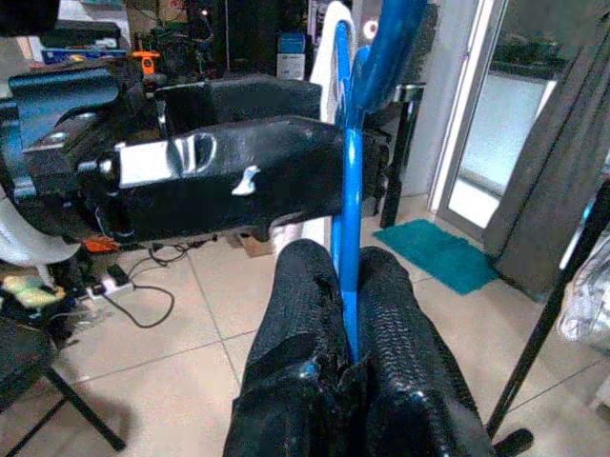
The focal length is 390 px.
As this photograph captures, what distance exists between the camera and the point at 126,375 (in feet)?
3.196

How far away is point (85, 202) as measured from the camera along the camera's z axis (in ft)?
0.298

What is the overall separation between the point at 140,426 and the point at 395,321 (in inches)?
39.67

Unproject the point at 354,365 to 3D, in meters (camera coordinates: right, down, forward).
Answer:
(0.008, 0.023, 0.063)

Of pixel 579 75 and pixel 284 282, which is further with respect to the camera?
pixel 579 75

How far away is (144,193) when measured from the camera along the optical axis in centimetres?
8.2

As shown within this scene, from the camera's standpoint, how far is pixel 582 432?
930mm

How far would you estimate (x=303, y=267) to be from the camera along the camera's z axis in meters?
0.082

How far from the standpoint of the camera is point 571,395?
1.010 meters

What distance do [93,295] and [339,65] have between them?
126.2 cm

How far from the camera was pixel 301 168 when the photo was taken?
0.084 m

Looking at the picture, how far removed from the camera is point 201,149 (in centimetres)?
8.1

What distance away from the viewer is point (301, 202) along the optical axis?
3.40 inches

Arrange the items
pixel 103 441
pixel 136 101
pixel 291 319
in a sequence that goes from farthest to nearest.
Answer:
pixel 103 441 > pixel 136 101 > pixel 291 319

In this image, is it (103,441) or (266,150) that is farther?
(103,441)

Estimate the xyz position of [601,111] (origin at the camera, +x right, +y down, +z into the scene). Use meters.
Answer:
(0.830, -0.314, 1.066)

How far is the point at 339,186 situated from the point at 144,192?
0.043 meters

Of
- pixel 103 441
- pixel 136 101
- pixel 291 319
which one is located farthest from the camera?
pixel 103 441

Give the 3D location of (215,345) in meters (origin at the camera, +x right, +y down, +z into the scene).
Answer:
(-0.242, 0.333, 1.065)

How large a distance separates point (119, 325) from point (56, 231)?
1132 mm

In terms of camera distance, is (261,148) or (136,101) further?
(136,101)

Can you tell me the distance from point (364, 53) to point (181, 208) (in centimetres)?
4.9

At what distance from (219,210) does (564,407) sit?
4.020 feet
